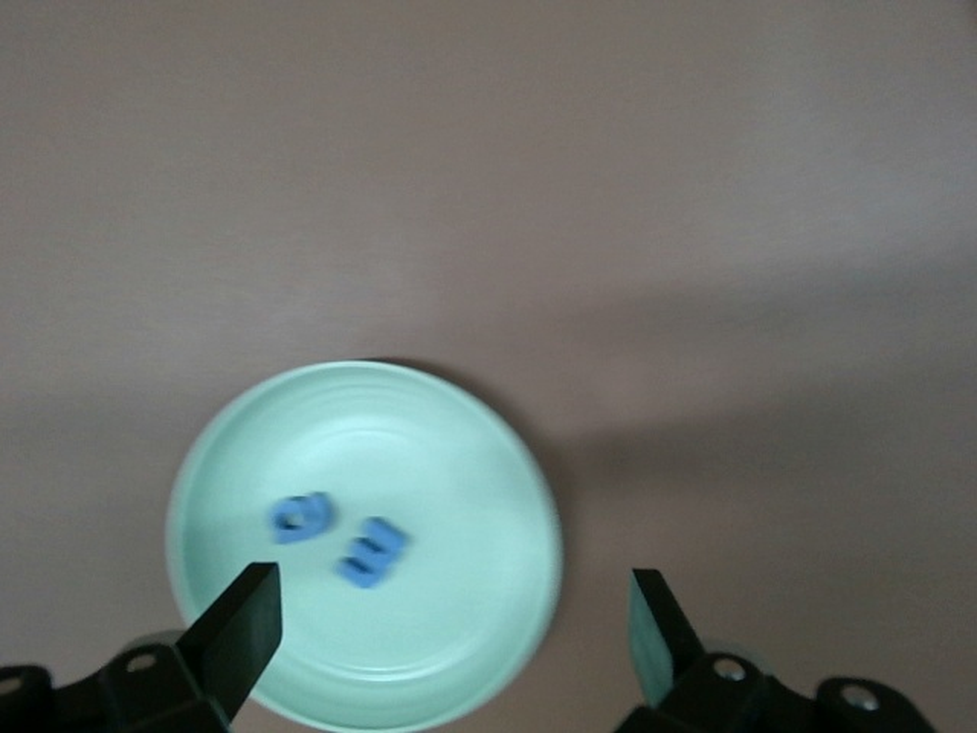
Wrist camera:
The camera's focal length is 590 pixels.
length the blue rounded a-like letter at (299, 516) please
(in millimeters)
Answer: I'd guess 34 mm.
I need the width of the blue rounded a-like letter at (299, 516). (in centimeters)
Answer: Close to 2.4 cm.
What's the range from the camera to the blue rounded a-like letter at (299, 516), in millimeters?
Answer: Roughly 320 mm.
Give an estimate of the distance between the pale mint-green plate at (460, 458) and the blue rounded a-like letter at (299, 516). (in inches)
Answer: I get 3.7 in.
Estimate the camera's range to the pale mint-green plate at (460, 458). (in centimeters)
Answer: Depth: 31.2 cm.
